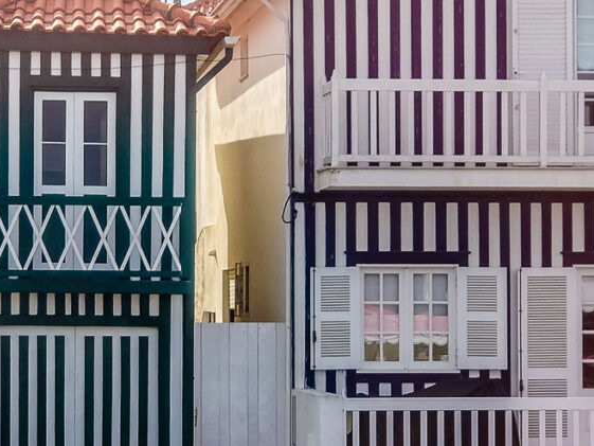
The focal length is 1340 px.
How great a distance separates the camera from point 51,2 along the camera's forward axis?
14.7 metres

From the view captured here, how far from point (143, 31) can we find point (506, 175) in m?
4.11

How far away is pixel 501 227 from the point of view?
586 inches

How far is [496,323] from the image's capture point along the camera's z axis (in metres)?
14.8

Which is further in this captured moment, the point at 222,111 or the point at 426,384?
the point at 222,111

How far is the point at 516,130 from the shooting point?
14.6 m

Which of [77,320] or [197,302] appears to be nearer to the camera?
[77,320]

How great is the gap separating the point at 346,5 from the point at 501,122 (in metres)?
2.12

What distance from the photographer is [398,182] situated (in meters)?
14.0

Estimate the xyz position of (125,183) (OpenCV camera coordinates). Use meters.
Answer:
(-1.84, -0.42, 14.25)

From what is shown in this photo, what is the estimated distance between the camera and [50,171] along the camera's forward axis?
1425 cm

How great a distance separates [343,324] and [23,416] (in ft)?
11.6

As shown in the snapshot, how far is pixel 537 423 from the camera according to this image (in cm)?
1485

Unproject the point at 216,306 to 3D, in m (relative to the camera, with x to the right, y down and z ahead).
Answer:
(-1.18, 1.23, 19.68)

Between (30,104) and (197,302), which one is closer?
(30,104)

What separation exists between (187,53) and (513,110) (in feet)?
11.7

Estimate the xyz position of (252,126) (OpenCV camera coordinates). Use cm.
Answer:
(-56, -121, 1670)

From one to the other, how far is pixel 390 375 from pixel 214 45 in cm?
407

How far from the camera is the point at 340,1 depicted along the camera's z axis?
48.4 ft

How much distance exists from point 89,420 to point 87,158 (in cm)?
278

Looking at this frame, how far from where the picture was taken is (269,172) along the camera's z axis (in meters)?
15.7
